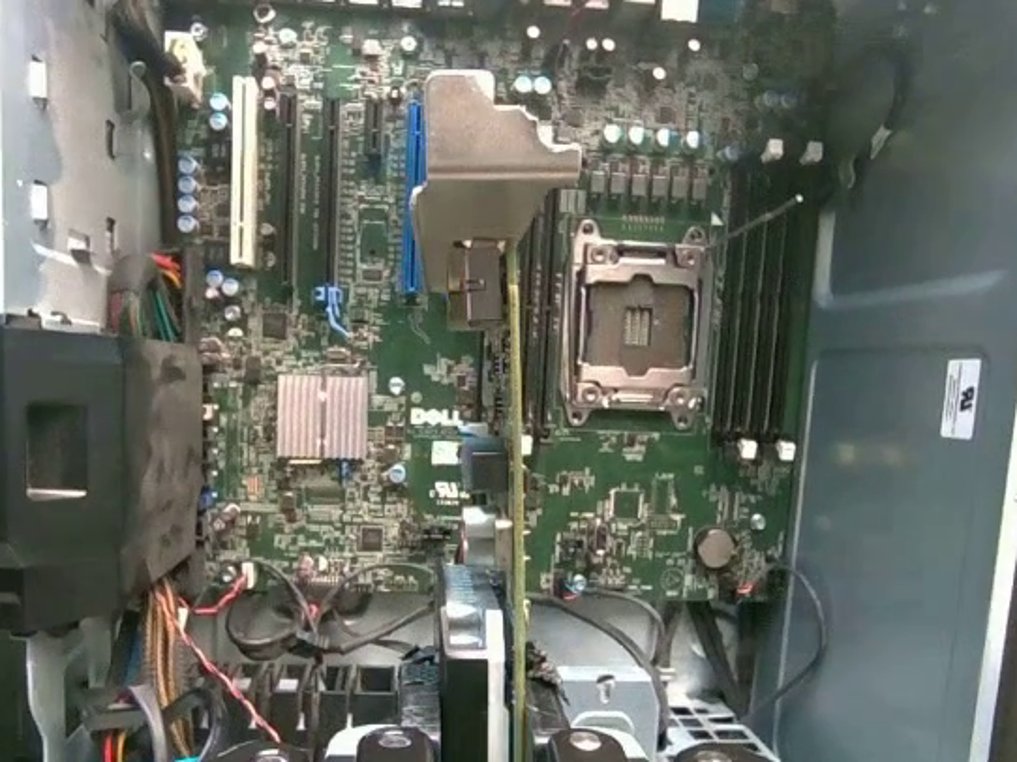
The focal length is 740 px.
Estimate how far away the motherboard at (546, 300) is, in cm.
37.4
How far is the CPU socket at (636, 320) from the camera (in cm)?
36.8
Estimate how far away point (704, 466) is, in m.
0.39
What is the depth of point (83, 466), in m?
0.24
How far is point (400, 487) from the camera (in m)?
0.38
